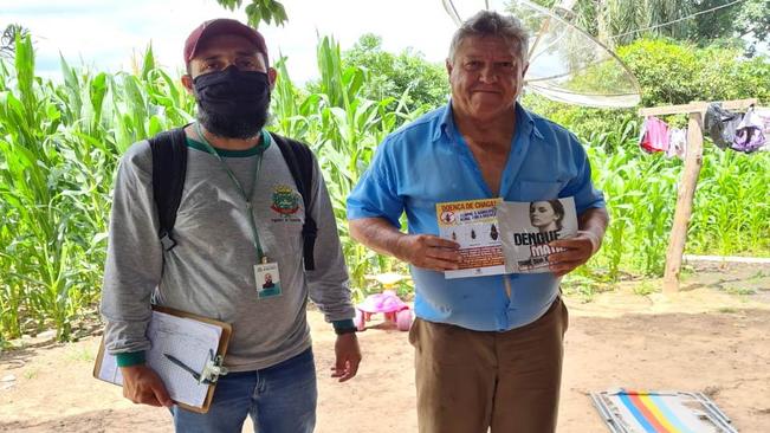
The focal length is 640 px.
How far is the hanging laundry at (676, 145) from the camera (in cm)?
718.0
